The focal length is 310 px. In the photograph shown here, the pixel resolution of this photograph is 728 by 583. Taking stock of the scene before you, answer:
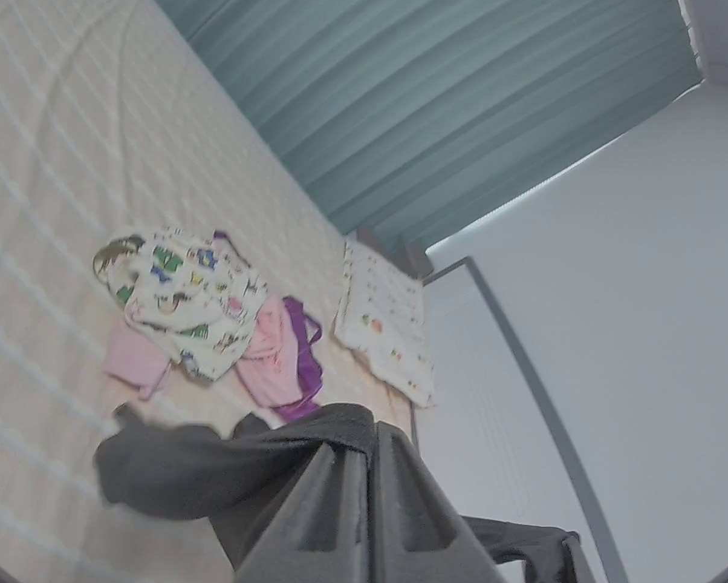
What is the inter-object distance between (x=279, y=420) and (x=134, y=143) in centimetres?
63.9

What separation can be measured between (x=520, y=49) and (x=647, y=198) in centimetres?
94.0

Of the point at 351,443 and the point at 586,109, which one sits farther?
the point at 586,109

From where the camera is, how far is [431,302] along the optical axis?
1.424 metres

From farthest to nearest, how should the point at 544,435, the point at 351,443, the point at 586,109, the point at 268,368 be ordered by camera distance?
the point at 586,109, the point at 544,435, the point at 268,368, the point at 351,443

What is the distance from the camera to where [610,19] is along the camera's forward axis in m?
1.017

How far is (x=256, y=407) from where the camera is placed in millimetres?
537

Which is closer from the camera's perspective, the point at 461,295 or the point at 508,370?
the point at 508,370

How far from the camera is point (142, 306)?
36.5 centimetres

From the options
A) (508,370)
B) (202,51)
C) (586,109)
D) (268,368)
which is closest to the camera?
(268,368)

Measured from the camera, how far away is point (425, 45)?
1207mm

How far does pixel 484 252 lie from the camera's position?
1479mm

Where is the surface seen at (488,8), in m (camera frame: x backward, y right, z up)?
(-1.077, 0.598, 1.331)

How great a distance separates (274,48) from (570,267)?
1639 millimetres

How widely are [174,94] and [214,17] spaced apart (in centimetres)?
83.9

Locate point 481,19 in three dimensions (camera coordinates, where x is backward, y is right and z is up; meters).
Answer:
(-1.116, 0.565, 1.281)

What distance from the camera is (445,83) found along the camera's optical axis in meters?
1.315

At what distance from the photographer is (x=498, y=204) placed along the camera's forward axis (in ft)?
5.597

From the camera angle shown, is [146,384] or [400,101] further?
[400,101]

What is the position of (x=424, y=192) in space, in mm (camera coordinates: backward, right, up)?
(-1671, 338, 545)

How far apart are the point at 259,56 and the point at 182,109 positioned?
781 millimetres

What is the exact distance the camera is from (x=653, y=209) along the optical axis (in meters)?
0.967

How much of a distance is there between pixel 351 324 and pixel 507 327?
570mm
